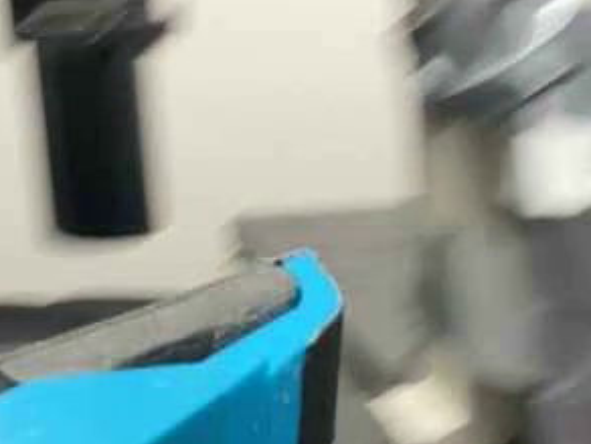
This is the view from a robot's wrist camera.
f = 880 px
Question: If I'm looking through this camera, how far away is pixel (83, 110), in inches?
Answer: Roughly 11.6 inches.

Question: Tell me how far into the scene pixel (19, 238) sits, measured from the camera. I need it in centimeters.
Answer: The depth is 109.6 centimeters.

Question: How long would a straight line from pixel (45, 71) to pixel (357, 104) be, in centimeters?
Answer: I get 84.4 centimeters.

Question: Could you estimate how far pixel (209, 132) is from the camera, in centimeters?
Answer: Maybe 110.1 centimeters.

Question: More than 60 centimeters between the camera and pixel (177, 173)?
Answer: yes

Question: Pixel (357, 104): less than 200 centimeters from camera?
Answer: yes

